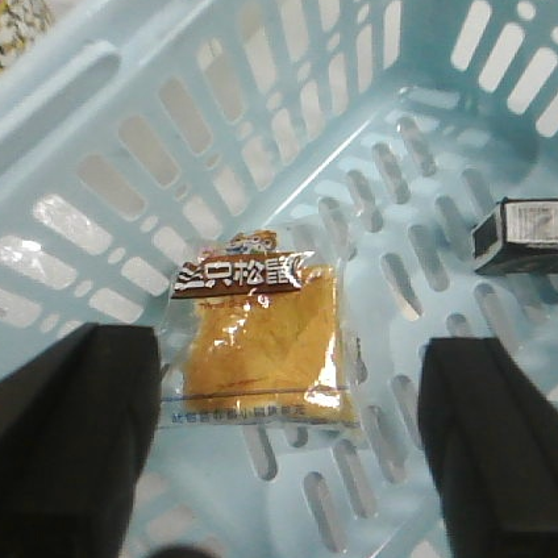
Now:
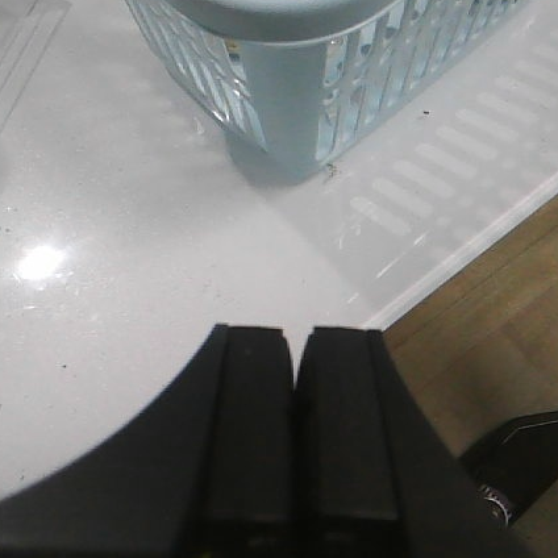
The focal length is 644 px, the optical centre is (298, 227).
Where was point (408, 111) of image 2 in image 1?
hidden
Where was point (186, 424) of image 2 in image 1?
on the gripper
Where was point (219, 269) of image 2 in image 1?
out of view
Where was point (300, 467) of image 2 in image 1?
on the gripper
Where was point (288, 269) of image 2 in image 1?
out of view
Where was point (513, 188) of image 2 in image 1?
out of view
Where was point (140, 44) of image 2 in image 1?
hidden
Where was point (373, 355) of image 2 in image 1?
on the gripper
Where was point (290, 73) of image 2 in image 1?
out of view
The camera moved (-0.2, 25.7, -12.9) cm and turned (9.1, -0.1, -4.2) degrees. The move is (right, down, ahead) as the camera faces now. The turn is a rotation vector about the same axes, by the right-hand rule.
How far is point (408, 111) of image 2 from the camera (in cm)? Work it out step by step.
In image 1: hidden, so can't triangulate
Depth by eye ≈ 42.7 cm
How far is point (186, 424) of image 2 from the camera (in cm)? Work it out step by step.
In image 1: it moves with the camera, so can't triangulate
Depth by eye ≈ 8.3 cm
